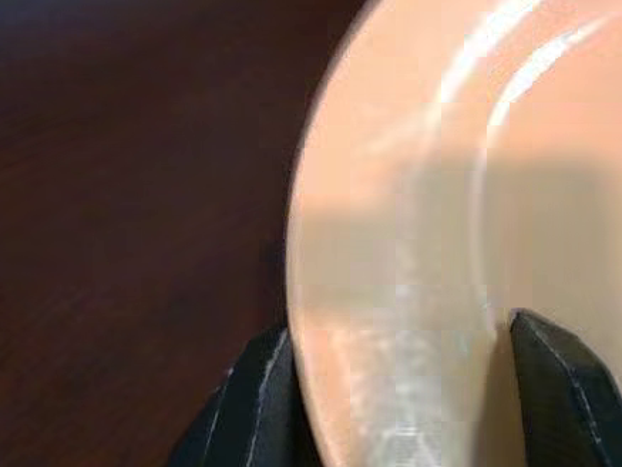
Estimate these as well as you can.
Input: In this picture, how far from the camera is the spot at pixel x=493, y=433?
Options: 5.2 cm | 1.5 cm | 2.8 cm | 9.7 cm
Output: 9.7 cm
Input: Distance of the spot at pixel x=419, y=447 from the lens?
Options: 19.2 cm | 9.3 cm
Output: 9.3 cm
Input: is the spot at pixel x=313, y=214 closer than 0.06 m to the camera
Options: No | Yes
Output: No
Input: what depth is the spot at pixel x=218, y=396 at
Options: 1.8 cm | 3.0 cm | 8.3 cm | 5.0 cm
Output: 8.3 cm
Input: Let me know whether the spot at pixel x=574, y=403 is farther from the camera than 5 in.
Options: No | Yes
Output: No
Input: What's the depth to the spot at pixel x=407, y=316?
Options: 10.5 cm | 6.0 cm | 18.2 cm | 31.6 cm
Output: 10.5 cm
